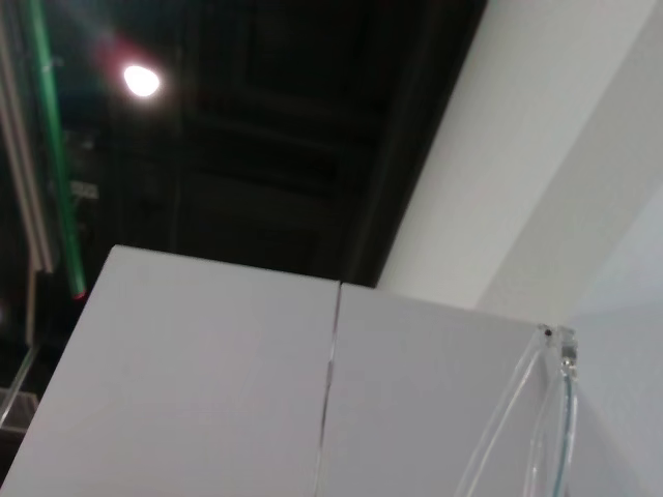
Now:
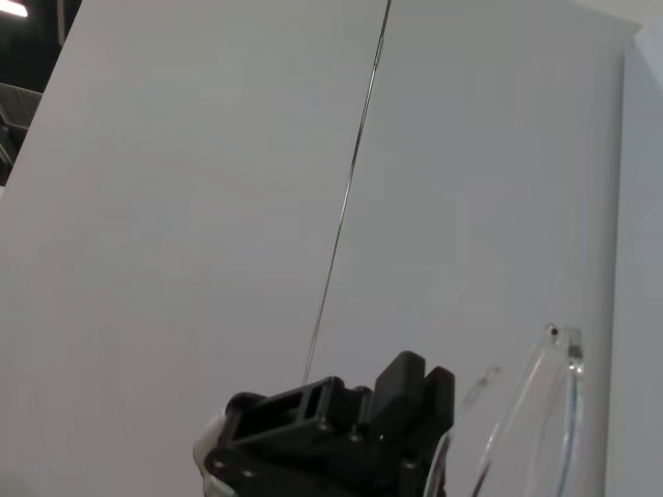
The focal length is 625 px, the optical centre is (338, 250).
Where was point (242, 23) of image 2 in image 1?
[209, 363]
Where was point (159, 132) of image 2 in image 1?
[130, 477]
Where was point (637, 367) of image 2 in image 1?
out of view
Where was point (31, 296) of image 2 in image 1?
out of view
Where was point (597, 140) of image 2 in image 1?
[536, 439]
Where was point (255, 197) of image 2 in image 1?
out of view
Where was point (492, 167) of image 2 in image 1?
[446, 476]
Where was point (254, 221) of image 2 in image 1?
out of view
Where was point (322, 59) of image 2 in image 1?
[281, 388]
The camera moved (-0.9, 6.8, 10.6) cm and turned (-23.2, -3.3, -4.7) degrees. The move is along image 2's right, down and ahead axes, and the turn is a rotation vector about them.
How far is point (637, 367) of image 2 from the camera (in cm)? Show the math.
Same point in image 1: out of view, so can't triangulate
Estimated depth ≈ 71.2 cm
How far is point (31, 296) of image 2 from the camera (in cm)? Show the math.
Same point in image 1: out of view, so can't triangulate
Estimated depth ≈ 67.6 cm
